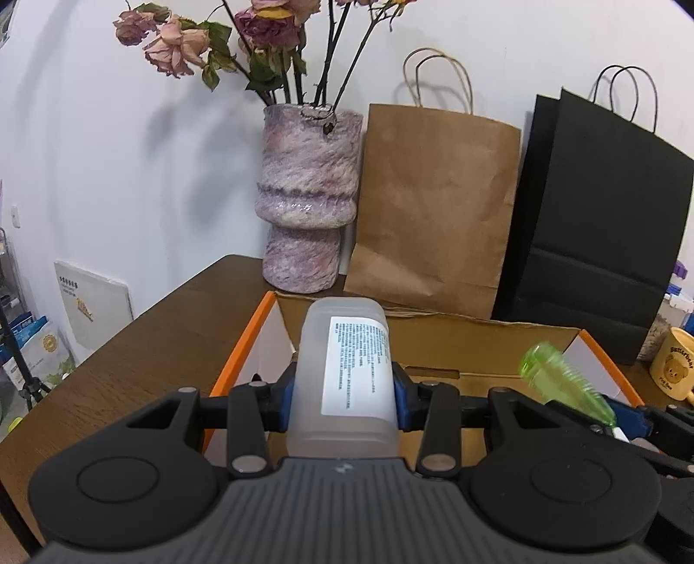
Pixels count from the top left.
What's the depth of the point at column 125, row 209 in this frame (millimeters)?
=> 600 millimeters.
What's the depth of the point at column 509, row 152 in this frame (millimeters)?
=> 355 millimeters.
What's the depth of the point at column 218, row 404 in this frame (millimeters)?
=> 96 millimeters.
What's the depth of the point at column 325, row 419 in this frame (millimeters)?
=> 104 millimeters.
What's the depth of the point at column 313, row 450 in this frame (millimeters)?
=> 99 millimeters.
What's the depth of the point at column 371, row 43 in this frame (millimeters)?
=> 372 millimeters.
